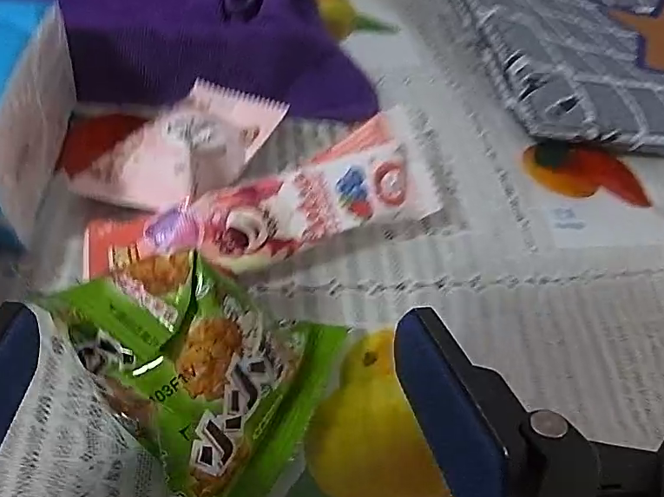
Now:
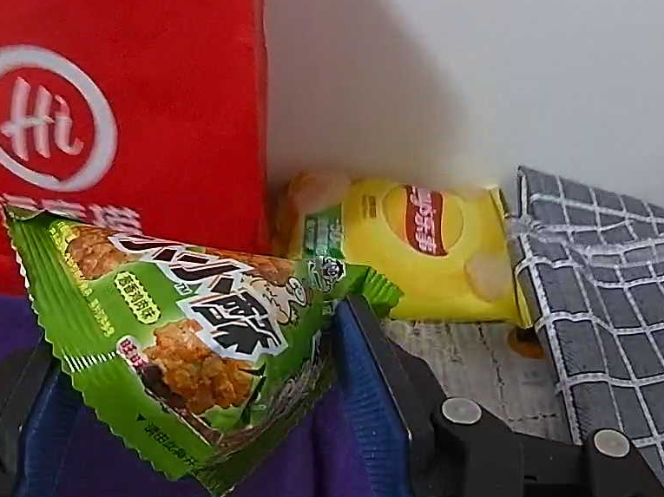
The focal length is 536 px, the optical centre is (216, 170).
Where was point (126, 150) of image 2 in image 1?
out of view
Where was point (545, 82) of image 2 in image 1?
out of view
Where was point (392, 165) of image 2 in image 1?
out of view
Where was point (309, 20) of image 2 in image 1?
out of view
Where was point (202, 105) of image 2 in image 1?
out of view
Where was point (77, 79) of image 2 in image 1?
out of view
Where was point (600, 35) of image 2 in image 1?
out of view
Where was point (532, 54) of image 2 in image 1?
out of view
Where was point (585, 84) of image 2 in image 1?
out of view
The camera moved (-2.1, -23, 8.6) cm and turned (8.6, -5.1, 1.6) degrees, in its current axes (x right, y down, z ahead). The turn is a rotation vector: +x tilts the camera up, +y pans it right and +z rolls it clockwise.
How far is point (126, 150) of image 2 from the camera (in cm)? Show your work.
Match in image 1: out of view, so can't triangulate
Estimated depth ≈ 26.6 cm
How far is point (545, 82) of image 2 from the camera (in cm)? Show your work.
Match in image 1: out of view, so can't triangulate
Estimated depth ≈ 34.1 cm
